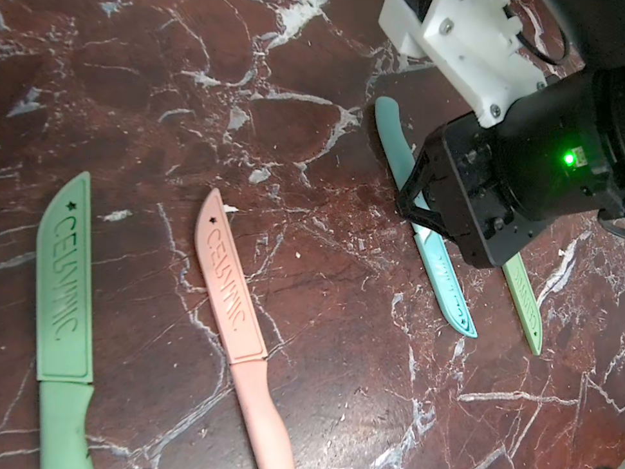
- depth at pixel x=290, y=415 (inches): 9.5
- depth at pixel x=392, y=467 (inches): 10.4
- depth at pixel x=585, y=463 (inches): 13.6
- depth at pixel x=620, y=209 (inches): 6.1
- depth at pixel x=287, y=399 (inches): 9.5
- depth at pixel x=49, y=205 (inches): 8.1
